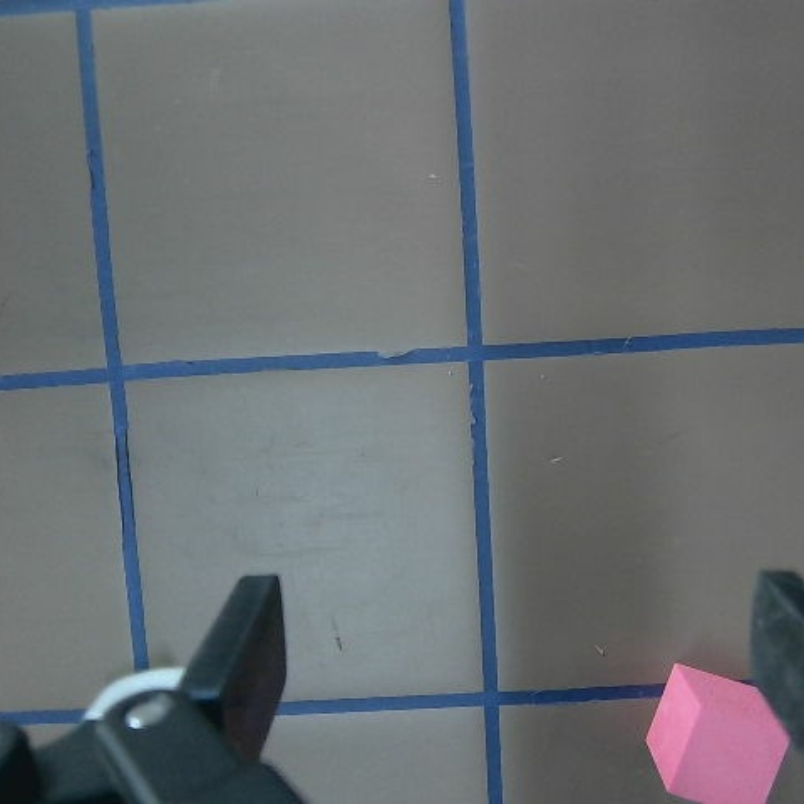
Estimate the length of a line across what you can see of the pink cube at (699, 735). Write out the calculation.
True span ≈ 8.1 cm
Edge pixels: (654, 720), (779, 762)
Span in the image = √((779 − 654)² + (762 − 720)²) = 132 px
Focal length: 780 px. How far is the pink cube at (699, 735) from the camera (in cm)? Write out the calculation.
Distance from the camera = focal length × true span ÷ span in the image = 780 × 8.1 ÷ 132 = 47.9 cm
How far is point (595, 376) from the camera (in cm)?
51.1
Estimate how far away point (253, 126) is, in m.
0.498
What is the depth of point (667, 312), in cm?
50.7
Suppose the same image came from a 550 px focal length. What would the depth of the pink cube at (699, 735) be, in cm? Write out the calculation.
Distance from the camera = focal length × true span ÷ span in the image = 550 × 8.1 ÷ 132 = 33.8 cm
